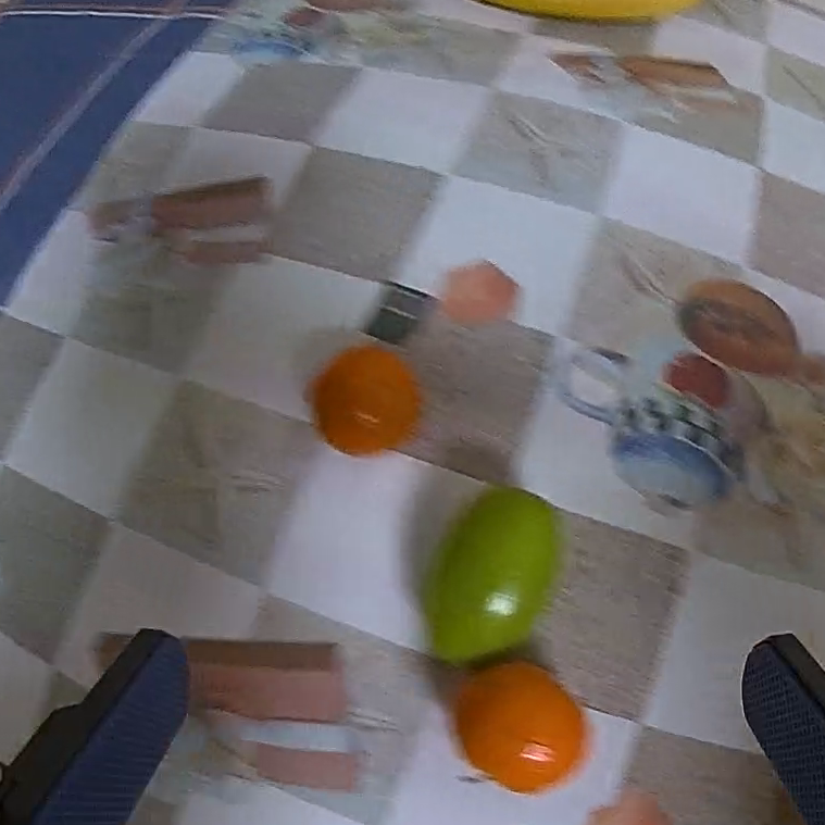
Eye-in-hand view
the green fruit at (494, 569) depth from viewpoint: 188 millimeters
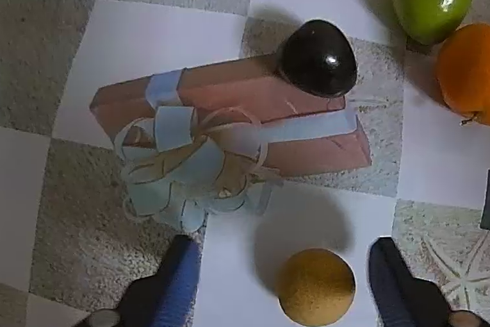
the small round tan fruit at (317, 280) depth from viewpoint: 114 millimeters
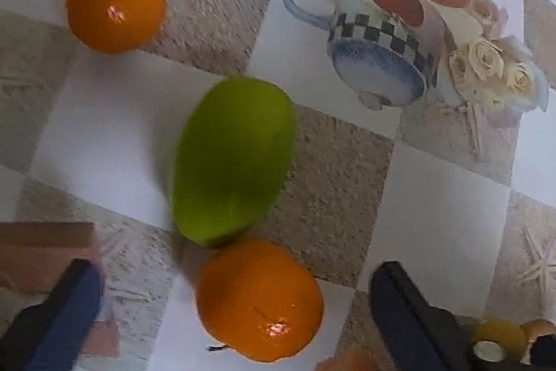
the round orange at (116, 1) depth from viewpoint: 133 millimeters
